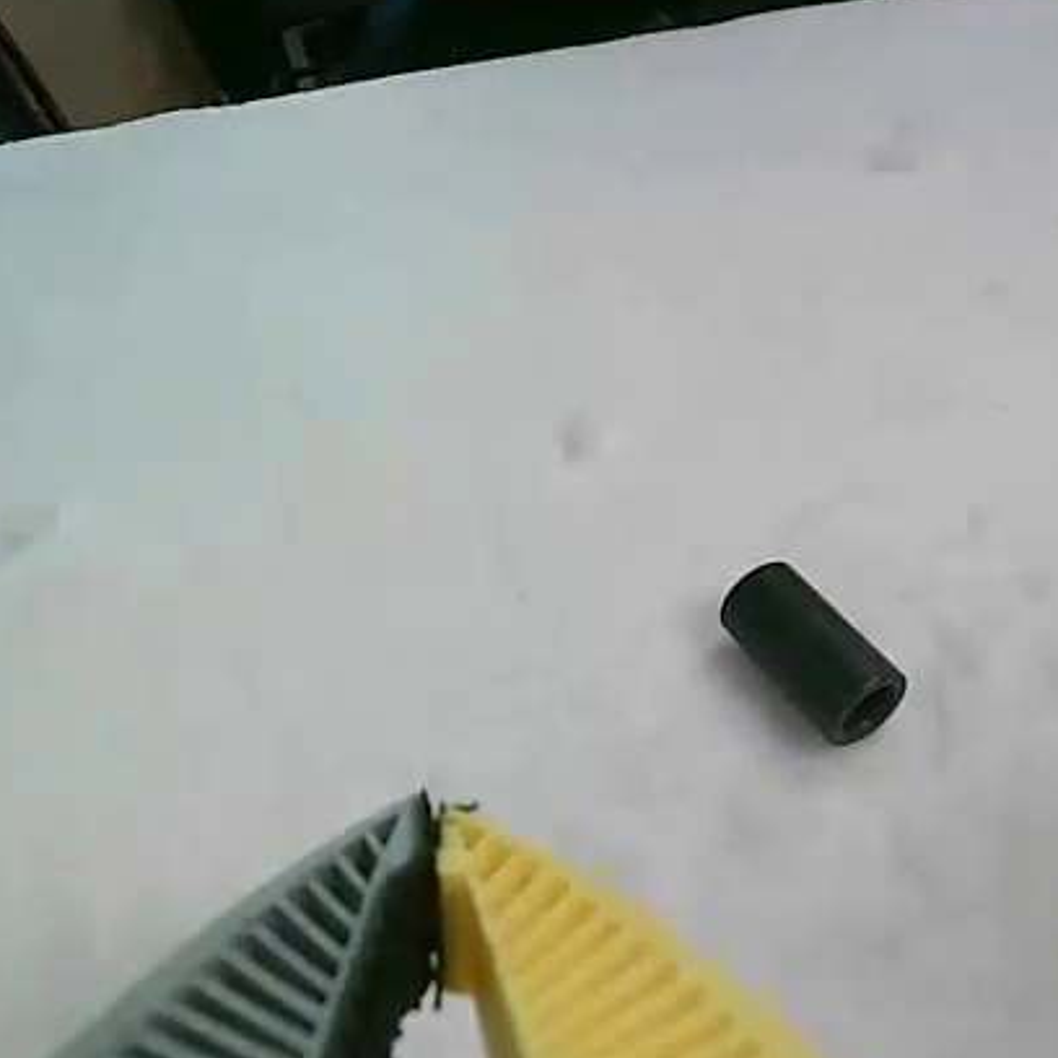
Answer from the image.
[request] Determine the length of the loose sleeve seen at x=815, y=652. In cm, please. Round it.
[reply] About 4 centimeters.
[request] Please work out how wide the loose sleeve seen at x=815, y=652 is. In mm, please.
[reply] It's about 18 millimeters across.
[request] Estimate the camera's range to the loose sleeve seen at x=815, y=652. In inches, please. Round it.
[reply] 8 inches.
